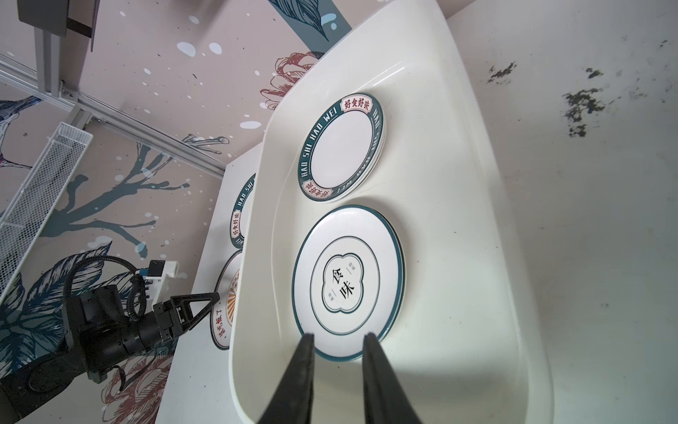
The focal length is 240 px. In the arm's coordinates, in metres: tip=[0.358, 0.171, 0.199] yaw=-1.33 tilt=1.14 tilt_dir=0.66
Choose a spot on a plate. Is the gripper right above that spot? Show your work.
Plate: pixel (349, 267)
Going straight down, the gripper lands at: (468, 347)
Offset right in the image ≈ -0.120 m
Offset up in the image ≈ 0.089 m
Image right, in the arm's axes = (cos(yaw), sin(yaw)) = (cos(-1.33), sin(-1.33)) = (0.238, -0.971)
Image up, in the arm's axes = (-sin(yaw), cos(yaw)) = (0.971, 0.238)
Move = offset right × image right + offset up × image up = -0.120 × (0.238, -0.971) + 0.089 × (0.971, 0.238) = (0.058, 0.138) m
Target = tip + move = (0.358, 0.171) + (0.058, 0.138) = (0.416, 0.309) m
Distance to move = √(0.058² + 0.138²) = 0.150 m
Lined up (within 0.02 m)? 0.150 ≥ 0.02, so no
